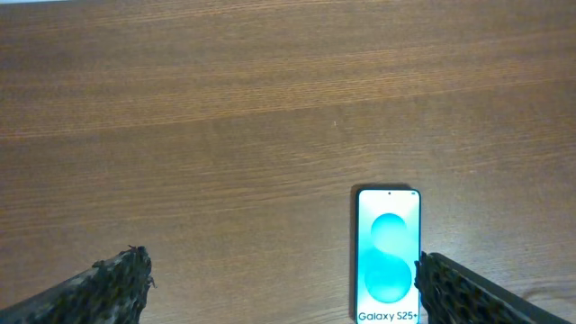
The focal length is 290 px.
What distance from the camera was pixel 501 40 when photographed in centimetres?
37.2

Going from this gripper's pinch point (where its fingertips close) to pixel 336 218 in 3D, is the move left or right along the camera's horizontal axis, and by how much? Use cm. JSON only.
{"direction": "right", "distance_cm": 5.6}

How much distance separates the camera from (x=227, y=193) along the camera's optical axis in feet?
1.090

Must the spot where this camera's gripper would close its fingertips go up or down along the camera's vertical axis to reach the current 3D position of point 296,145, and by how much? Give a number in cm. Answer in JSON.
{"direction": "up", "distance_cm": 5.4}

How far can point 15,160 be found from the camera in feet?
1.027

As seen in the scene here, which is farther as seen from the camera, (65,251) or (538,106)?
(538,106)

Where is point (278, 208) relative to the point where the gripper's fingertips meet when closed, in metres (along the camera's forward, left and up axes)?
(0.242, 0.011, -0.019)

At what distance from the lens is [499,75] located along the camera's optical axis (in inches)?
14.56

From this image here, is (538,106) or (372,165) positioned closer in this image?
(372,165)

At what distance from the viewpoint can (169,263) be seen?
1.060 feet

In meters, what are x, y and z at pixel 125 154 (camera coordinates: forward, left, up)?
(0.324, 0.182, 0.009)

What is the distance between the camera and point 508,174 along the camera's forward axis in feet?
1.196

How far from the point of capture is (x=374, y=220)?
33.9cm

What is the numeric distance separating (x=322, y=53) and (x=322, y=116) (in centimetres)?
7.6

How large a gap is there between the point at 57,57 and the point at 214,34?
0.175 m

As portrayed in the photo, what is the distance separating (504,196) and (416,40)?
0.224 meters

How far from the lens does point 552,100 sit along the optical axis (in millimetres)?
375

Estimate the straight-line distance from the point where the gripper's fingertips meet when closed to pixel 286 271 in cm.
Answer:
25.6

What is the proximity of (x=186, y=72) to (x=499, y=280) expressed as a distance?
45.2cm

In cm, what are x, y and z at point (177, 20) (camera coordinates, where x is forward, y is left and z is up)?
(33.5, 12.8, 16.4)

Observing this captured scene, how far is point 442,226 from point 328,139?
17.4cm

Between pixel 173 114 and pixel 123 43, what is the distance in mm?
98

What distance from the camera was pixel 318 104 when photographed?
346mm

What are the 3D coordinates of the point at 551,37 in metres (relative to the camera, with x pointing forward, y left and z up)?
(0.379, -0.343, 0.164)

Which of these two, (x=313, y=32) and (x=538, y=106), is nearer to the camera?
(x=313, y=32)
